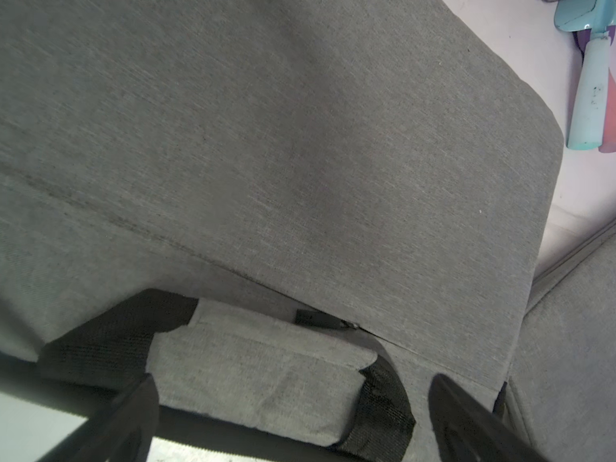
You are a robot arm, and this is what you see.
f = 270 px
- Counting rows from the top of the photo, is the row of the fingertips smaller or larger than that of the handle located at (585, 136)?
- The row number is larger for the fingertips.
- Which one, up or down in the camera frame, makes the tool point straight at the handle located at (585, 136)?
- Go up to aim at the handle located at (585, 136).
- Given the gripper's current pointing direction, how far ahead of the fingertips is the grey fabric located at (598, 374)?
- That'd be 10.7 centimeters.
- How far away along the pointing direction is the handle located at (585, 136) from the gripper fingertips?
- Something like 24.0 centimeters.
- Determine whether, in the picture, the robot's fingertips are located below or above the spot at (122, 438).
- In the picture, the robot's fingertips are above the spot at (122, 438).
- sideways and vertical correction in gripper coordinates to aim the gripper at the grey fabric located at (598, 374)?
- To center the grey fabric located at (598, 374) on the tool axis, the gripper moves 27.9 centimeters to the right and 13.2 centimeters down.
